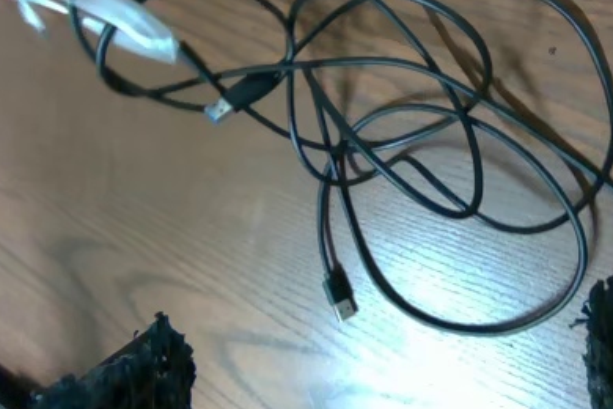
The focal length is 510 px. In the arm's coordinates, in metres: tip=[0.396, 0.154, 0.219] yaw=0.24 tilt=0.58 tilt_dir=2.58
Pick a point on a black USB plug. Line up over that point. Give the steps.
Black USB plug: pixel (335, 282)
Going straight down, the gripper lands at: (527, 220)
Error right in the picture ~ -0.129 m
Error up in the picture ~ -0.052 m
Picture right, in the arm's axes = (cos(yaw), sin(yaw)) = (cos(0.24), sin(0.24)) = (0.971, 0.238)
Picture up, in the arm's axes = (-sin(yaw), cos(yaw)) = (-0.238, 0.971)
Move = error right * picture right + error up * picture up = -0.129 * (0.971, 0.238) + (-0.052) * (-0.238, 0.971) = (-0.113, -0.081) m
New position = tip + move = (0.396, 0.154) + (-0.113, -0.081) = (0.283, 0.073) m
Length of the move = sqrt((-0.113)**2 + (-0.081)**2) = 0.139 m
Already lined up (within 0.02 m)? 0.139 >= 0.02, so no
